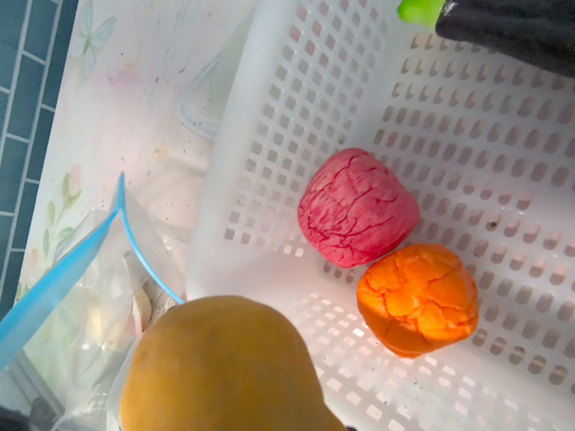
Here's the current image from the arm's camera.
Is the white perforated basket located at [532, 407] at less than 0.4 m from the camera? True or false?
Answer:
true
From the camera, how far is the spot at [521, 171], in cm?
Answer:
It's roughly 22.1 cm from the lens.
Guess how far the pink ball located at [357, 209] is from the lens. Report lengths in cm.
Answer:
19.5 cm.
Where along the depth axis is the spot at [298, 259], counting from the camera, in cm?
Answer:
25.7 cm, roughly.
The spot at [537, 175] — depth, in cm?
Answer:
Somewhere near 21.8 cm.
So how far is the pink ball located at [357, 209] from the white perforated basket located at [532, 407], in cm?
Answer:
14.6 cm or so.
